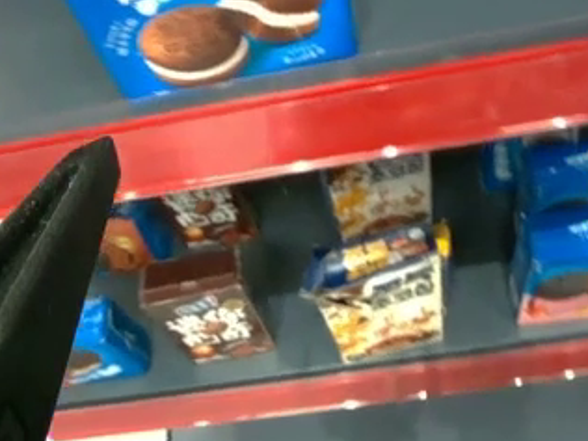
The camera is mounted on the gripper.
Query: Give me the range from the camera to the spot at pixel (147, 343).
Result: 664 millimeters
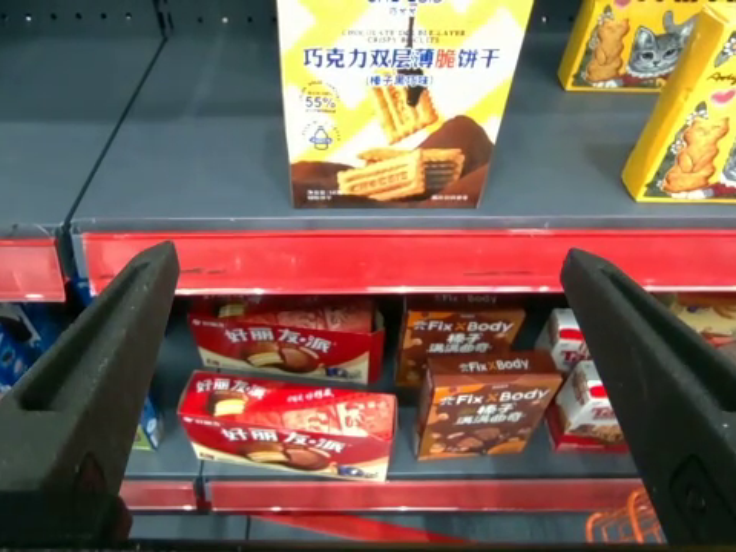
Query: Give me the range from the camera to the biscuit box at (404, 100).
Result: 240 millimeters
